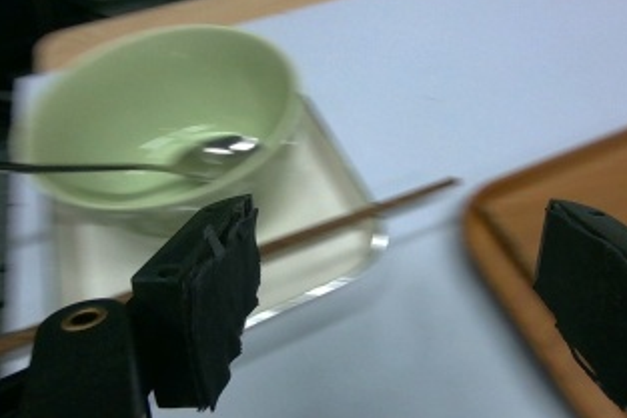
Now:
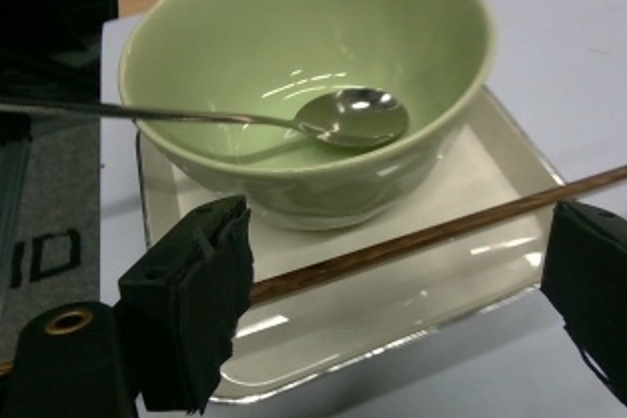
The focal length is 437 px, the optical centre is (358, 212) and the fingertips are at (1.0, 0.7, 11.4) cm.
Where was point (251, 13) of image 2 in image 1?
[129, 81]
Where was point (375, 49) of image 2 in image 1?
[228, 104]
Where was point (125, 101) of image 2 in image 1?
[32, 158]
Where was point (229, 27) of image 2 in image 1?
[112, 94]
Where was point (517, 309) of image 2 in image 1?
[331, 300]
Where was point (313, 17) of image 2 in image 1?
[178, 81]
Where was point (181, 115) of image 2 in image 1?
[79, 167]
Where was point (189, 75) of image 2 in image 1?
[86, 134]
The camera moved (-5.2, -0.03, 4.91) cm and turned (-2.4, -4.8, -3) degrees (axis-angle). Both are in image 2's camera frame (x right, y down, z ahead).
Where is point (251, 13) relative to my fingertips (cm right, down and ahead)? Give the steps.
In image 1: (129, 81)
Lens distortion: small
Without the rotation = (129, 81) rotated by (2.4, 4.8, 3) degrees = (178, 56)
Parallax in x = 178 − 251 = -73 px
Pixels from centre = 178 − 358 = -180 px
Depth = (focal length × move right − pixels from centre × move ahead) ÷ parallax = (437 × (-5.2) − (-180) × 4.91) ÷ (-73) = (-2272.4 − (-883.8)) ÷ (-73) = -1388.6 ÷ (-73) = 19.0 cm
Right of the camera ≈ -4.7 cm
Down from the camera ≈ -8.8 cm
From the fingertips = (right, down, depth) − fingertips = (-4.7, -8.8, 19.0) − (1.0, 0.7, 11.4) = (-5.7, -9.5, 7.6) cm
Would the fingertips close on that exact spot? no
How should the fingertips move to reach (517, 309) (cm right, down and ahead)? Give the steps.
In image 1: (331, 300)
Lens distortion: small
Without the rotation = (331, 300) rotated by (2.4, 4.8, 3) degrees = (364, 280)
Parallax in x = 364 − 517 = -153 px
Pixels from centre = 364 − 358 = 6 px
Depth = (focal length × move right − pixels from centre × move ahead) ÷ parallax = (437 × (-5.2) − 6 × 4.91) ÷ (-153) = (-2272.4 − 29.46) ÷ (-153) = -2301.86 ÷ (-153) = 15.0 cm
Right of the camera = (x − centre x) × depth ÷ focal length = (517 − 358) × 15.0 ÷ 437 = 5.5 cm
Down from the camera = (y − centre y) × depth ÷ focal length = (309 − 212) × 15.0 ÷ 437 = 3.3 cm
From the fingertips = (right, down, depth) − fingertips = (5.5, 3.3, 15.0) − (1.0, 0.7, 11.4) = (4.5, 2.6, 3.6) cm
Would the fingertips close on that exact spot? no
